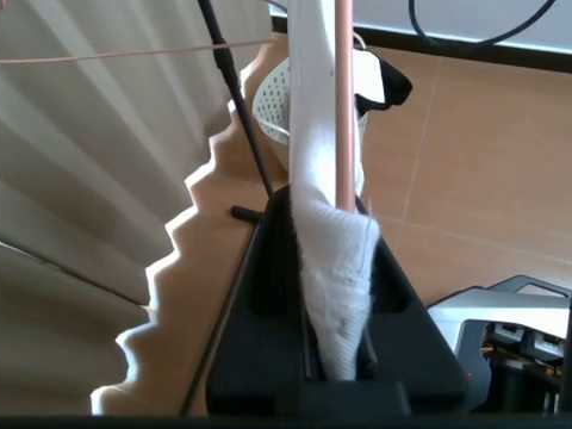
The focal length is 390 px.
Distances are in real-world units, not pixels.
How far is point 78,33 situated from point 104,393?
1.080 metres

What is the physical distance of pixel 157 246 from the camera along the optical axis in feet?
4.351

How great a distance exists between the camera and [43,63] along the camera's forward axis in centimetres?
81.2

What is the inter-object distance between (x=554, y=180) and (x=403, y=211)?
1.792ft

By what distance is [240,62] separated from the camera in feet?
5.449

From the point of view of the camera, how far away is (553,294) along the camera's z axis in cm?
101.4

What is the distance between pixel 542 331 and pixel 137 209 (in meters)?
1.202

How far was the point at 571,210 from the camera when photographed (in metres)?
1.333

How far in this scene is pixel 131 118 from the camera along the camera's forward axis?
1.080 metres

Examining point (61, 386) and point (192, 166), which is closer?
point (61, 386)

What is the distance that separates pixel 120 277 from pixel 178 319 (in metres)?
0.278

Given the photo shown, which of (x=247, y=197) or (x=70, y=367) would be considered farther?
(x=247, y=197)

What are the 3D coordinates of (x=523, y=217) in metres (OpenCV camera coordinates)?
(0.824, 0.010, 1.349)

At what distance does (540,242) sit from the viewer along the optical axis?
1.305 meters

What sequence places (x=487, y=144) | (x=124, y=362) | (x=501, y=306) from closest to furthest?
(x=501, y=306) → (x=124, y=362) → (x=487, y=144)

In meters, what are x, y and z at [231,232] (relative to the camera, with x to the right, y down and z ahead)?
(-0.207, 0.069, 1.472)

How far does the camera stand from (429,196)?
1.436 metres

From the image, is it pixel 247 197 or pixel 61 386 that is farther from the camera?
pixel 247 197

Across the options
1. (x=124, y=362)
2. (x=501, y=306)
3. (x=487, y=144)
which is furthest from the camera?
(x=487, y=144)

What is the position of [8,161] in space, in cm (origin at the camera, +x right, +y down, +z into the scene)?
(-56.6, -10.8, 78.3)

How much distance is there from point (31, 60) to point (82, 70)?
12.3 centimetres

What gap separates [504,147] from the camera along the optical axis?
1.472 meters

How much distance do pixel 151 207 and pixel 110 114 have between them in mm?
418
